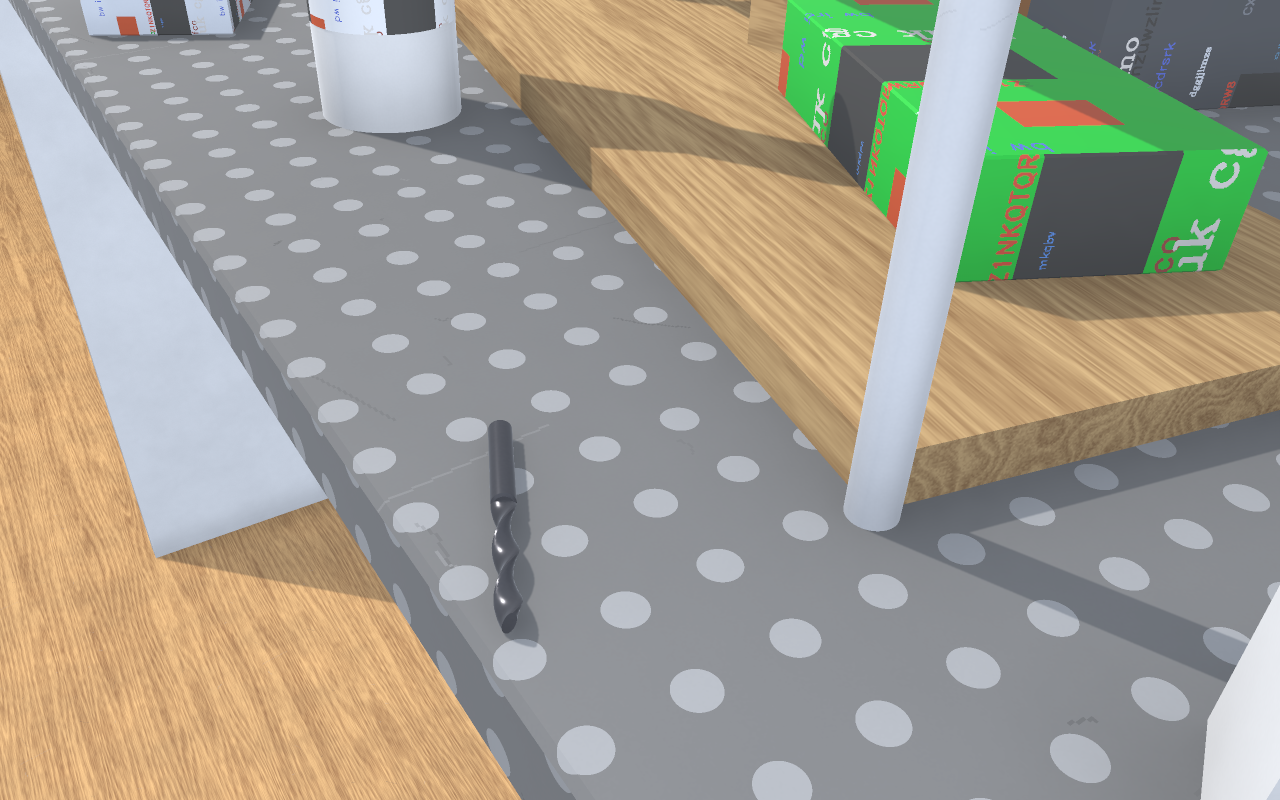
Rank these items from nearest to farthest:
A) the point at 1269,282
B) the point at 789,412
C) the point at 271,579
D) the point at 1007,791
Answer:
1. the point at 1007,791
2. the point at 789,412
3. the point at 1269,282
4. the point at 271,579

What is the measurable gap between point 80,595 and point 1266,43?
1185 mm

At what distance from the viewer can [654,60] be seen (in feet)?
1.544

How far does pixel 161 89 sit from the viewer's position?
1.519 ft

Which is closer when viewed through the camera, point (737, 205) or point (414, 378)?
point (414, 378)

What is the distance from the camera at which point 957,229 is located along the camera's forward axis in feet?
0.615

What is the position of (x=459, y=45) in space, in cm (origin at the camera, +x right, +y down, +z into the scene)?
(-9.6, -18.8, 53.8)

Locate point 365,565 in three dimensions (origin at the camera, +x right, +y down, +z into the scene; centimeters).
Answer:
(-31.9, 19.2, 117.9)

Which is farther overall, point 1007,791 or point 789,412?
point 789,412

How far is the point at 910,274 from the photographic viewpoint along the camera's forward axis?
19.3cm

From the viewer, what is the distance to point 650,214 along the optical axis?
330mm

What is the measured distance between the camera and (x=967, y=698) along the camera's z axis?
7.47 inches

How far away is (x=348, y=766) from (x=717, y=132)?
0.782 m

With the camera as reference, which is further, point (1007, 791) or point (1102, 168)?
point (1102, 168)

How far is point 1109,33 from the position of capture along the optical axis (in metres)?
0.453

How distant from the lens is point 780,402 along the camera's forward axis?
267 millimetres

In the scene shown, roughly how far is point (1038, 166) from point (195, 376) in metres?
1.009

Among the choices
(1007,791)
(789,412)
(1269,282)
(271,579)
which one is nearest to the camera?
(1007,791)

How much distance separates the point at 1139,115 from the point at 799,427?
0.495 ft

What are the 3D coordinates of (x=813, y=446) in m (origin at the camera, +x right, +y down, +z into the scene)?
(0.043, 0.012, 0.254)

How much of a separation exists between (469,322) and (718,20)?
0.309 m

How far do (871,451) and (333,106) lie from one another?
1.004 feet

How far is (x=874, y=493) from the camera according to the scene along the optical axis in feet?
0.729
